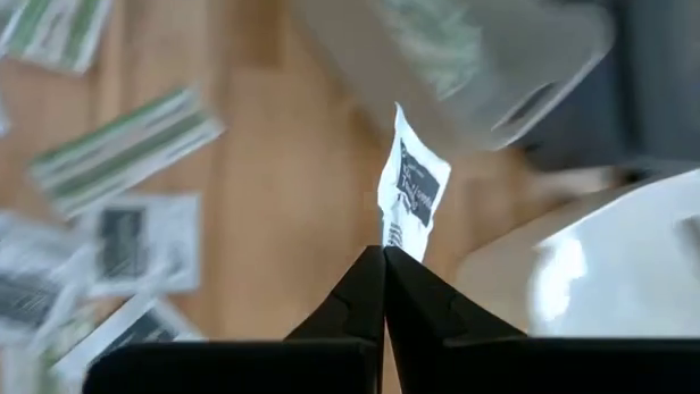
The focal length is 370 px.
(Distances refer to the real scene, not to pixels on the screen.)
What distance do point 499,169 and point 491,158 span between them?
0.036ft

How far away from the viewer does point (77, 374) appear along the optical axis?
0.560ft

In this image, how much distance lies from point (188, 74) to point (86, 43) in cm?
4.8

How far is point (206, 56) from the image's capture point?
210mm

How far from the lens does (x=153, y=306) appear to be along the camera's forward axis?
0.607 ft

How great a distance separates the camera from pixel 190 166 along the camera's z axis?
0.656 ft

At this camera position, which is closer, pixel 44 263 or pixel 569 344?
pixel 569 344

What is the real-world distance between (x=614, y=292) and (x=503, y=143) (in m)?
0.234

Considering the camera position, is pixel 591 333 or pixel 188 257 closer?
pixel 188 257

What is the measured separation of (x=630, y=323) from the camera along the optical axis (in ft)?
1.029

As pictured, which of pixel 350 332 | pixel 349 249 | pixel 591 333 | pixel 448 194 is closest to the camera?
pixel 350 332

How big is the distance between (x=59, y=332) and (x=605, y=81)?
420 millimetres

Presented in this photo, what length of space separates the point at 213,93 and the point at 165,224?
0.254 feet

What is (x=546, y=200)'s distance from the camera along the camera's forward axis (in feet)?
0.979

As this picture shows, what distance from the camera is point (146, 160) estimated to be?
19.2 centimetres

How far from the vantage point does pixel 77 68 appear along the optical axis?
0.603 feet

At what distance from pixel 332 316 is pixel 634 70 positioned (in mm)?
382

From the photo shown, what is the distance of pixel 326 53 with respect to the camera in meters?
0.240

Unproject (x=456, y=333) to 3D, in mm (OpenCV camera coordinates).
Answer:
(17, 22, 59)

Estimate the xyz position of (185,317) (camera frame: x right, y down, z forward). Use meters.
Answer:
(-0.085, 0.063, 0.190)

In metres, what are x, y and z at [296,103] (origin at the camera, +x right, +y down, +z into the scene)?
(-0.033, -0.057, 0.227)

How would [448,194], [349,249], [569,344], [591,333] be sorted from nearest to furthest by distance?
[569,344] → [349,249] → [448,194] → [591,333]

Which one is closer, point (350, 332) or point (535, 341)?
point (535, 341)
